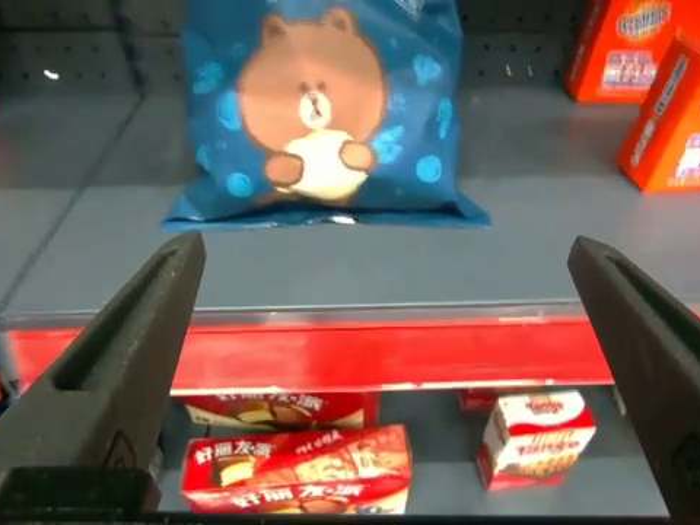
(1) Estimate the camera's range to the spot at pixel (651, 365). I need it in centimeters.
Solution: 9.1
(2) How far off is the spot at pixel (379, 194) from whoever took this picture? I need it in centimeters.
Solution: 30.9
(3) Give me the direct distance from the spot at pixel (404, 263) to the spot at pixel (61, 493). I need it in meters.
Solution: 0.247
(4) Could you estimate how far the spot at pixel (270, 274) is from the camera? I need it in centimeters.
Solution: 28.8
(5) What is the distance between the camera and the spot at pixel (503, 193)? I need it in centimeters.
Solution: 35.1
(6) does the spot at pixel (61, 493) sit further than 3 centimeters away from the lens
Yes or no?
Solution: yes
